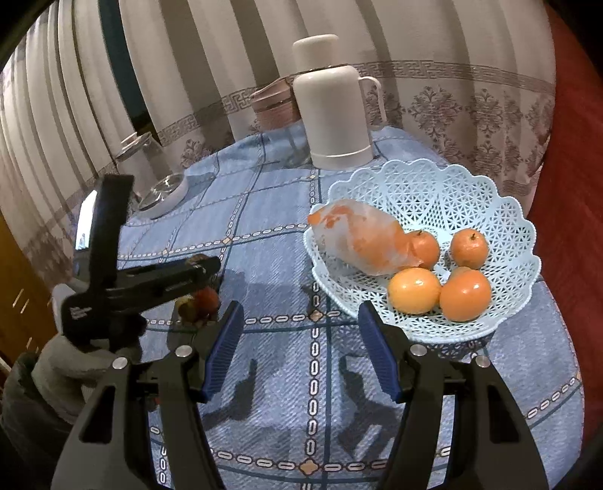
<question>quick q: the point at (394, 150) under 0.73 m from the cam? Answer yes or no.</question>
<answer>yes</answer>
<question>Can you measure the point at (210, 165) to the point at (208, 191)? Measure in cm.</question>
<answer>I'd say 12.6 cm.</answer>
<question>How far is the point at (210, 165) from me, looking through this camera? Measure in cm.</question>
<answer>I'd say 55.3 cm.</answer>
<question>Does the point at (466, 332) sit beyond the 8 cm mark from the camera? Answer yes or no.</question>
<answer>yes</answer>
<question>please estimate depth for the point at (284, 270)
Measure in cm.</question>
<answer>Somewhere near 24.9 cm.</answer>
